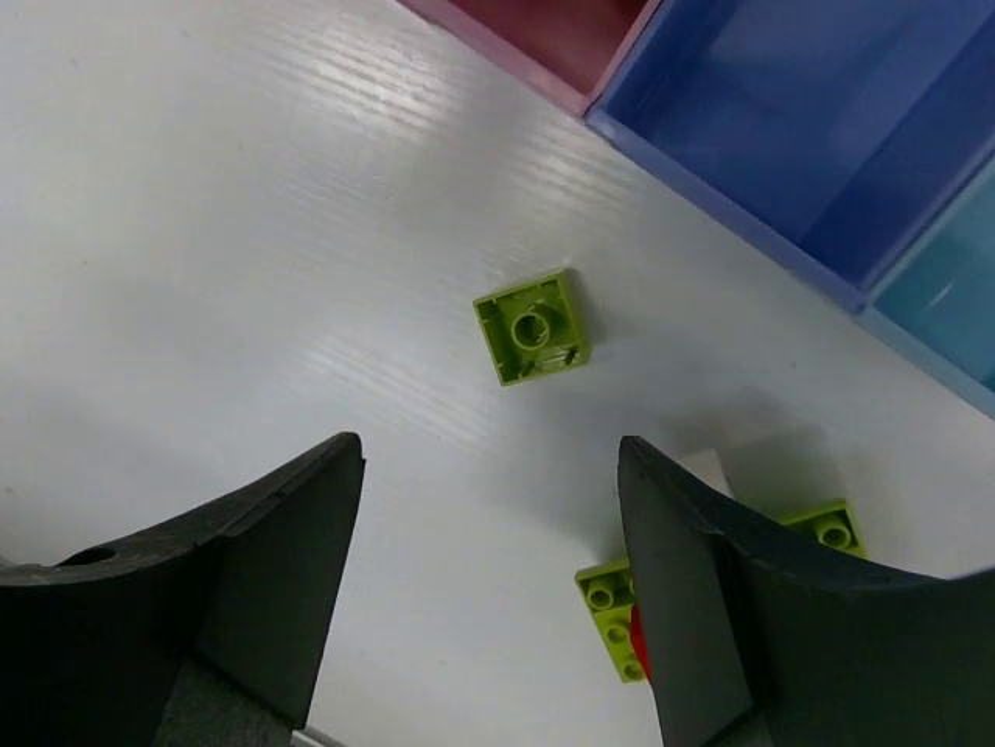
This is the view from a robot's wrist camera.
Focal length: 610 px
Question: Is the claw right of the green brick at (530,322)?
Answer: No.

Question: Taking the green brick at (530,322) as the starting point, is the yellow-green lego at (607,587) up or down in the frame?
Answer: Down.

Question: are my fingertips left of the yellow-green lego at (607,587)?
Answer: Yes.

